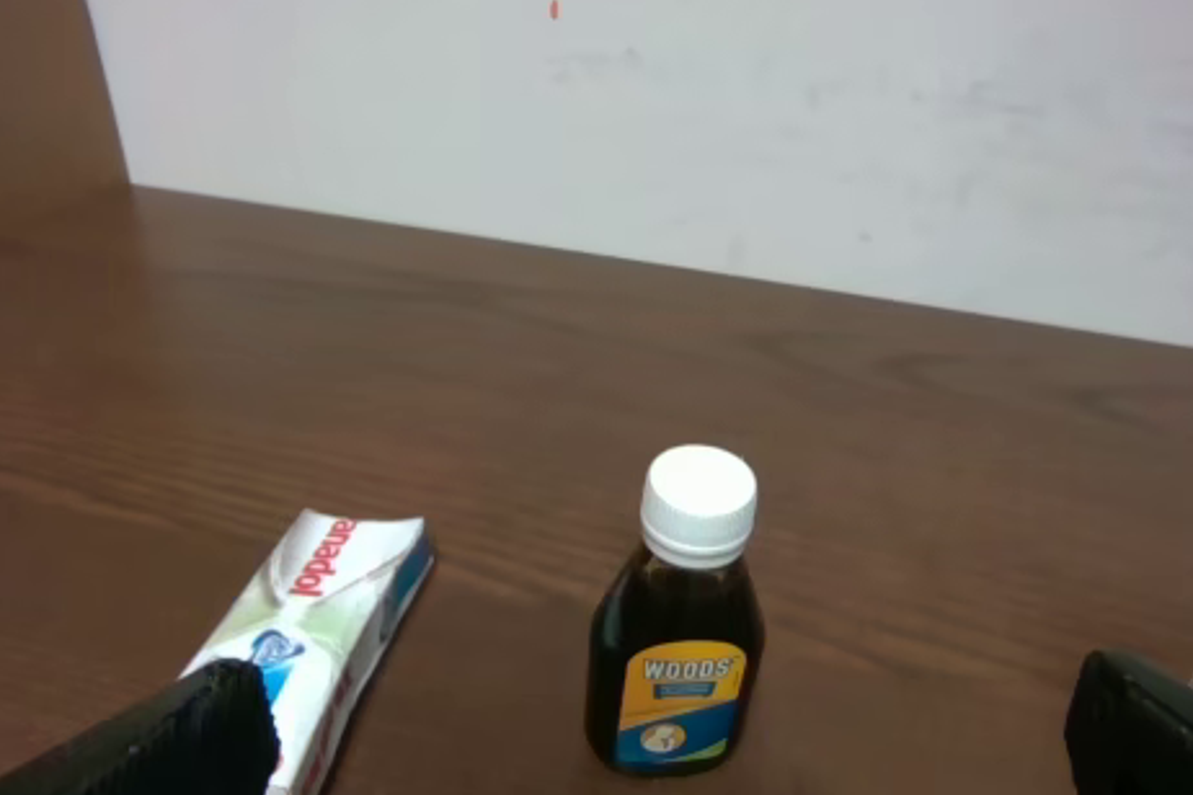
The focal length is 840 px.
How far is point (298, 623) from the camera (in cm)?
26.8
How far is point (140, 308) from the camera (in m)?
0.497
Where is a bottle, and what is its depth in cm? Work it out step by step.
Pixel: (680, 631)
Edge pixels: (600, 604), (759, 616)
Span in the image = √((759 - 600)² + (616 - 604)²) = 159 px
Real span ≈ 4.6 cm
Depth = focal length · real span / span in the image = 840 · 4.6 / 159 = 24.3 cm
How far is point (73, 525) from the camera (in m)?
0.340
